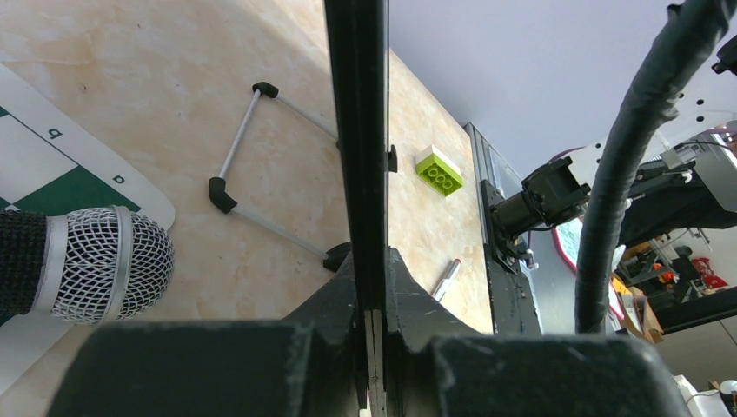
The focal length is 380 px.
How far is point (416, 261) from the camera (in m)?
0.398
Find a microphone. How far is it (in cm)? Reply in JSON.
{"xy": [85, 260], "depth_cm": 13.8}
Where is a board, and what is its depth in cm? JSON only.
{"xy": [65, 174], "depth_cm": 19.0}
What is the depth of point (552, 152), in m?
0.883
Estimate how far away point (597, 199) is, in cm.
9.1
